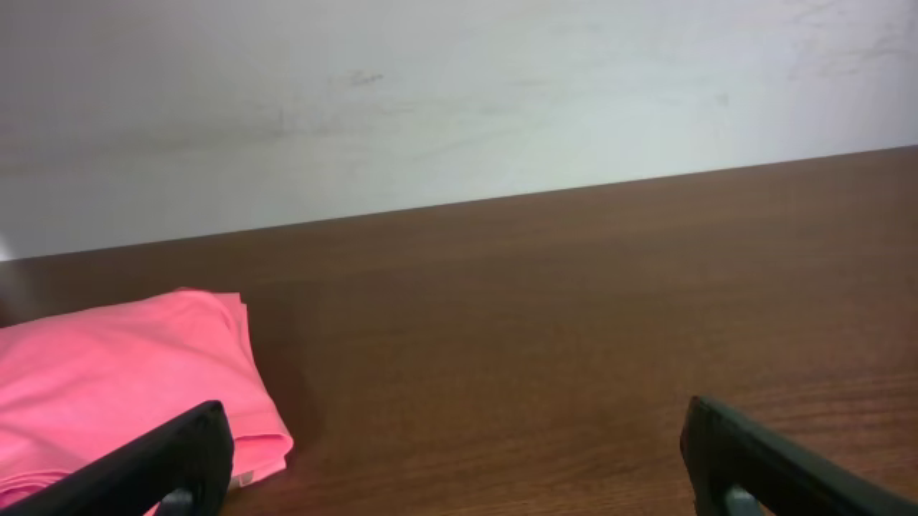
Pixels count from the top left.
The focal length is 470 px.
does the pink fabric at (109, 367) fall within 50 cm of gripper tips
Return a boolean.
true
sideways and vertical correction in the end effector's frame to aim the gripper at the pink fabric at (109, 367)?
left: 20.7 cm and down: 10.6 cm
